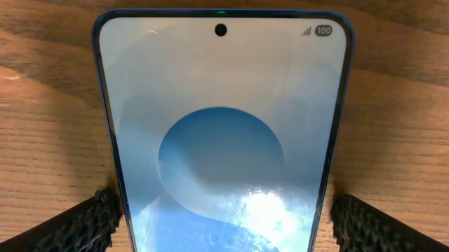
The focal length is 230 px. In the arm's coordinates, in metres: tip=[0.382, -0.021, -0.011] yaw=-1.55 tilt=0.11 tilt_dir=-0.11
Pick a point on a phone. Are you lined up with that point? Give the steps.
Phone: pixel (223, 79)
Going straight down, the gripper lands at: (223, 206)
Gap right in the picture ≈ 0.000 m
Gap up in the picture ≈ 0.054 m
Picture right, in the arm's axes = (cos(yaw), sin(yaw)) = (cos(-1.55), sin(-1.55)) = (0.021, -1.000)
Picture up, in the arm's axes = (-sin(yaw), cos(yaw)) = (1.000, 0.021)
Move = gap right * picture right + gap up * picture up = 0.000 * (0.021, -1.000) + 0.054 * (1.000, 0.021) = (0.054, 0.001) m
Goal = tip + move = (0.382, -0.021) + (0.054, 0.001) = (0.436, -0.020) m
Distance to move = sqrt(0.054^2 + 0.001^2) = 0.054 m
Lined up (within 0.02 m)? 0.054 >= 0.02, so no
